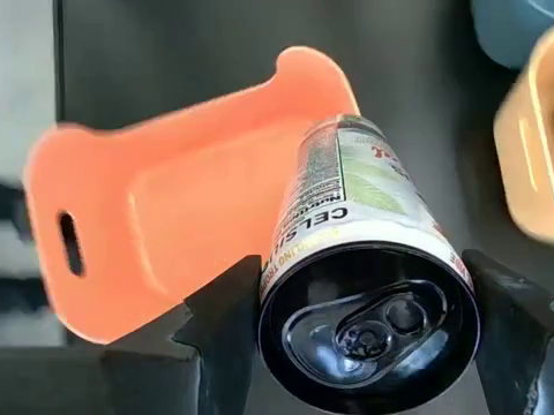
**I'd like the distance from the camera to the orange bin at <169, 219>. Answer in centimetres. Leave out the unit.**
42.4

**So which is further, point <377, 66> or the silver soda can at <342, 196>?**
point <377, 66>

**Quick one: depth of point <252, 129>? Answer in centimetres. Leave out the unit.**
39.1

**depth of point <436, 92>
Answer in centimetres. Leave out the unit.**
39.6

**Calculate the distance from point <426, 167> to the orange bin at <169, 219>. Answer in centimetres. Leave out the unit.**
28.7

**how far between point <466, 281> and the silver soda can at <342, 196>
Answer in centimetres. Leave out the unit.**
3.6

